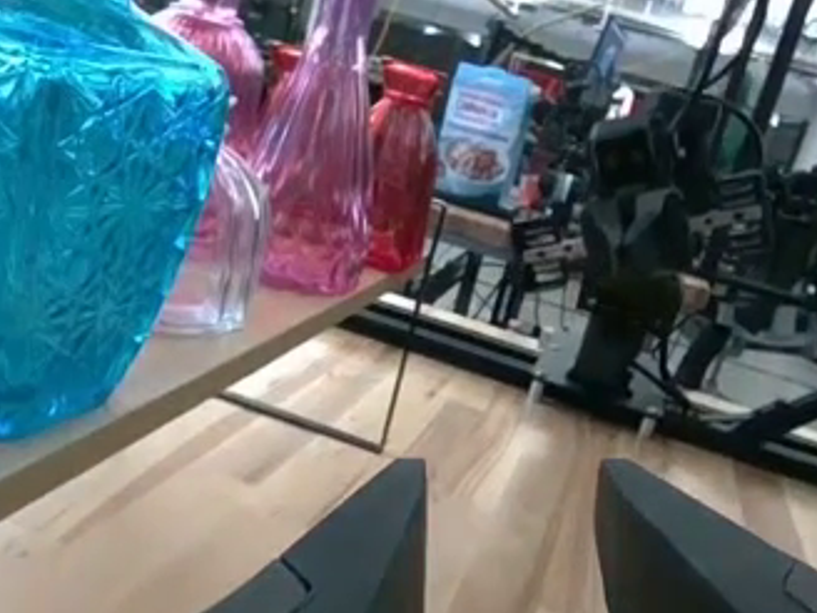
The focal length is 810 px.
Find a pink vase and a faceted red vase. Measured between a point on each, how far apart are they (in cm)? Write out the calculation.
Pink vase: at (312, 148), depth ≈ 36.2 cm
Faceted red vase: at (402, 115), depth ≈ 42.1 cm
Difference across the image ≈ 4.9 cm
Depth difference = 42.1 − 36.2 = 5.9 cm
Total distance = √(difference across the image² + depth difference²) = √(4.9² + 5.9²) = 7.7 cm
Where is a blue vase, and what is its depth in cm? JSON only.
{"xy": [13, 113], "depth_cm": 15.3}
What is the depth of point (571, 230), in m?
0.614
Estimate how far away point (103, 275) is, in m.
0.186
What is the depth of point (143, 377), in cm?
24.0
